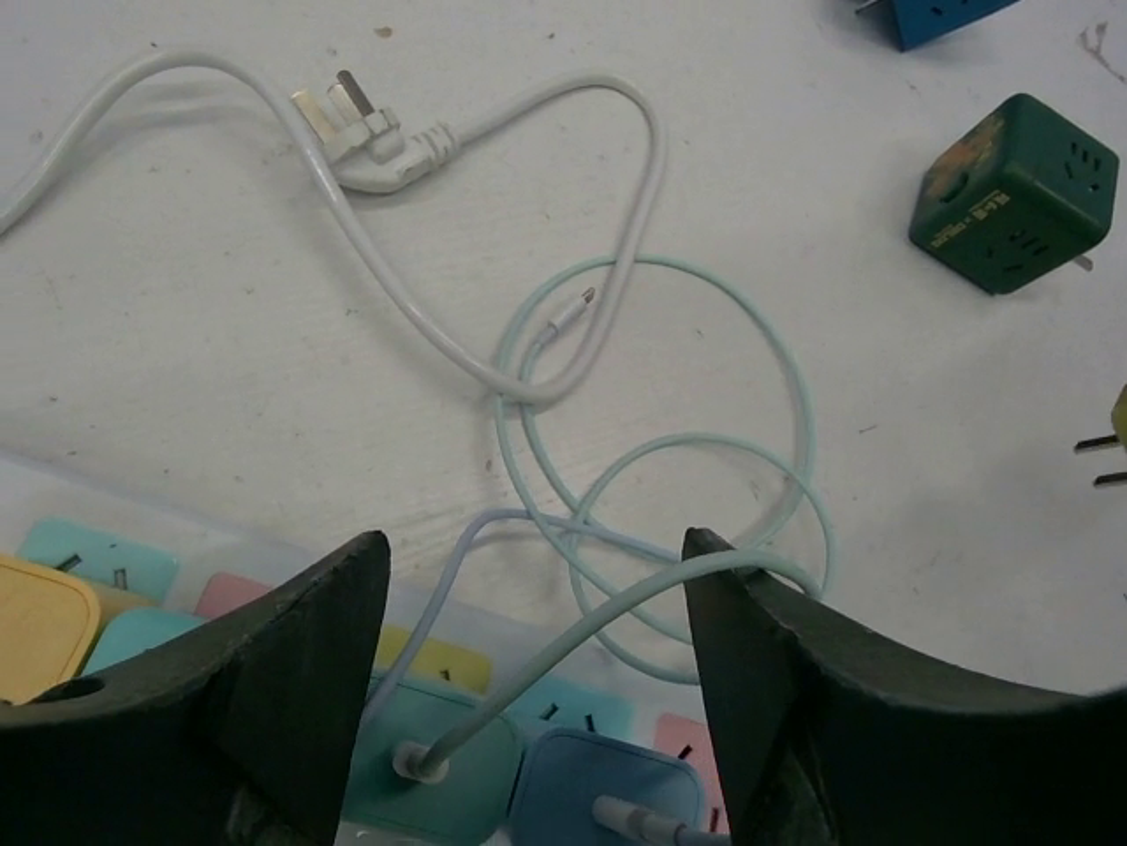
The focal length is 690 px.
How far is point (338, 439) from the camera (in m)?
0.22
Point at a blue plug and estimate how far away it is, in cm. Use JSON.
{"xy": [608, 786], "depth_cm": 14.3}
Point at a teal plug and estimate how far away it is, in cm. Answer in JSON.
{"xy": [432, 767], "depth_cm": 13.0}
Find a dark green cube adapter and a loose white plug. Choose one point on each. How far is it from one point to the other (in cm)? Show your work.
Dark green cube adapter: pixel (1016, 194), depth ≈ 28.0 cm
Loose white plug: pixel (361, 133), depth ≈ 22.5 cm
Offset in the image plane ≈ 25.3 cm
Depth offset = 28.0 − 22.5 = 5.5 cm
Distance = √(offset in the image plane² + depth offset²) = √(25.3² + 5.5²) = 25.9 cm
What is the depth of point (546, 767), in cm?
14.1
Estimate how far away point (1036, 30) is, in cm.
41.6
